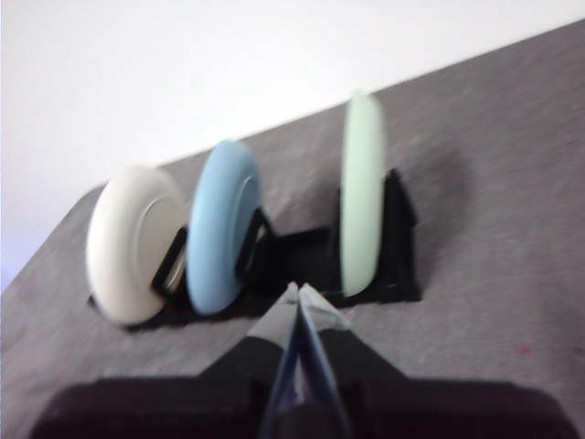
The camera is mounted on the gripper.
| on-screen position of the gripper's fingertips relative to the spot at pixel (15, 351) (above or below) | Above |
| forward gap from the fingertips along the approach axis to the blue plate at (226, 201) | 0.25 m |
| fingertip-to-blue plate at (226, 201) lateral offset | Left by 0.07 m |
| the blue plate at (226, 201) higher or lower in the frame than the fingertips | Higher |
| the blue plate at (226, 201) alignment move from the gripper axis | Left by 0.07 m and down by 0.05 m |
